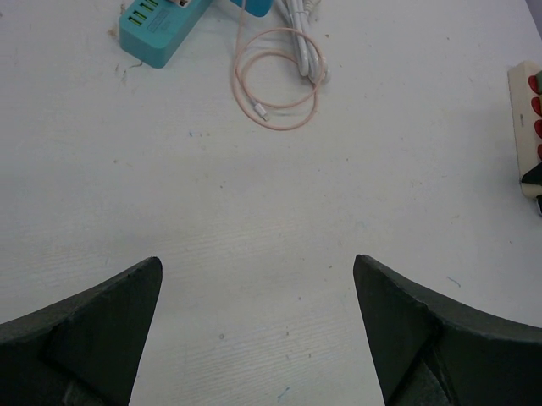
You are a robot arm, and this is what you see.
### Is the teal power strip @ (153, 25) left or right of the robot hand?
Left

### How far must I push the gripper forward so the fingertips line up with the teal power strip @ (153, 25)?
26.8 centimetres

